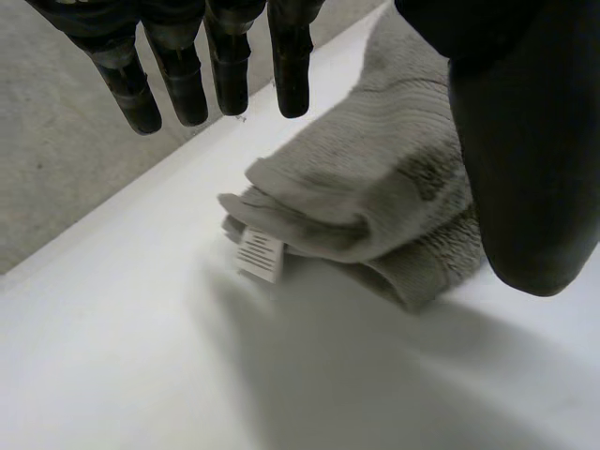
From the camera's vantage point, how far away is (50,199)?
58.6cm

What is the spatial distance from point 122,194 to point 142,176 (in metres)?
0.051

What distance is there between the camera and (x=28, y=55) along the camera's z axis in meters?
0.535

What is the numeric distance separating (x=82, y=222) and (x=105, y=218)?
95mm

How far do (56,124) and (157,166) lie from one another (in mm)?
159

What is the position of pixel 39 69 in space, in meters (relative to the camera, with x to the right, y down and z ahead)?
(-0.390, -0.237, 0.545)

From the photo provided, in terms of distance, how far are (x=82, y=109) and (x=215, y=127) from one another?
20.9cm

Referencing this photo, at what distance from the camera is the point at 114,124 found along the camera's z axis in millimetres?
614

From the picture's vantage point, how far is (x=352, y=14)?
822mm

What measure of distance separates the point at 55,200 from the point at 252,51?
445mm

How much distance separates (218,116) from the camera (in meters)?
0.704

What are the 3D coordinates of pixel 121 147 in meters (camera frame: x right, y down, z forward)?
(-0.307, -0.138, 0.627)

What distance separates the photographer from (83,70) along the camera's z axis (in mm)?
575

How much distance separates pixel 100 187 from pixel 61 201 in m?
0.063

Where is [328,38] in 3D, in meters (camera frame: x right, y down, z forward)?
(0.060, -0.413, 0.799)

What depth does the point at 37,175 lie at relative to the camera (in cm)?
57.0

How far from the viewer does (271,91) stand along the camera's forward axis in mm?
673

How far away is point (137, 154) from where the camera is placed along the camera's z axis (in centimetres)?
64.3
